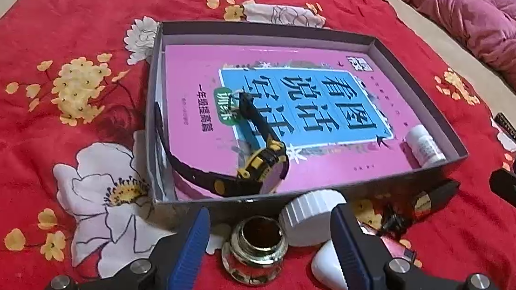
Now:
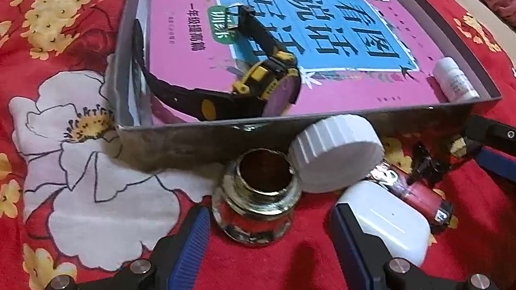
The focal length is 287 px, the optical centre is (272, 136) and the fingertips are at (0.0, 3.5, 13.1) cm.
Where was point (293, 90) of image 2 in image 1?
[282, 170]
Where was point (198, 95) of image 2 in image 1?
[212, 177]
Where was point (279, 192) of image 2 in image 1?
[271, 248]
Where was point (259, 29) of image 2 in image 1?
[256, 115]
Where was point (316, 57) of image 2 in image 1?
[303, 134]
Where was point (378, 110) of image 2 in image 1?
[351, 183]
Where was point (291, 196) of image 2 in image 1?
[280, 250]
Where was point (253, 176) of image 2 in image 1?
[252, 235]
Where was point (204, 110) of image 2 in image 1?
[216, 187]
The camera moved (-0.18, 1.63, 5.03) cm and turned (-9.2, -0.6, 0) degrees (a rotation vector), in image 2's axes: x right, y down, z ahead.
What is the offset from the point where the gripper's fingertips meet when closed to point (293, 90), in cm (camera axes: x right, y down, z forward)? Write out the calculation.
In image 1: (282, 170)
Lens distortion: small
With the camera's turn undone = (282, 170) rotated by (9.2, 0.6, 0) degrees = (285, 124)
Disparity in y = 124 − 90 = 34 px
Pixels from centre = 124 − 136 = -12 px
Depth = (focal length × move down − pixels from centre × move ahead) / disparity = (287 × 1.63 − (-12) × 5.03) / 34 = (467.81 − (-60.36)) / 34 = 528.17 / 34 = 15.5 cm
Right of the camera = (x − centre x) × depth / focal length = (293 − 272) × 15.5 / 287 = 1.1 cm
Down from the camera = (y − centre y) × depth / focal length = (90 − 136) × 15.5 / 287 = -2.5 cm
Offset = (right, down, depth) − fingertips = (1.1, -2.5, 15.5) − (0.0, 3.5, 13.1) = (1.1, -6.0, 2.4) cm
Between the fingers? no
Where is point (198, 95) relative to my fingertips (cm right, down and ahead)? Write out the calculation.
In image 1: (212, 177)
Lens distortion: small
With the camera's turn undone = (212, 177) rotated by (9.2, 0.6, 0) degrees = (216, 131)
Disparity in y = 131 − 95 = 36 px
Pixels from centre = 131 − 136 = -5 px
Depth = (focal length × move down − pixels from centre × move ahead) / disparity = (287 × 1.63 − (-5) × 5.03) / 36 = (467.81 − (-25.15)) / 36 = 492.96 / 36 = 13.7 cm
Right of the camera = (x − centre x) × depth / focal length = (198 − 272) × 13.7 / 287 = -3.5 cm
Down from the camera = (y − centre y) × depth / focal length = (95 − 136) × 13.7 / 287 = -2.0 cm
Offset = (right, down, depth) − fingertips = (-3.5, -2.0, 13.7) − (0.0, 3.5, 13.1) = (-3.5, -5.5, 0.6) cm
Between the fingers? no
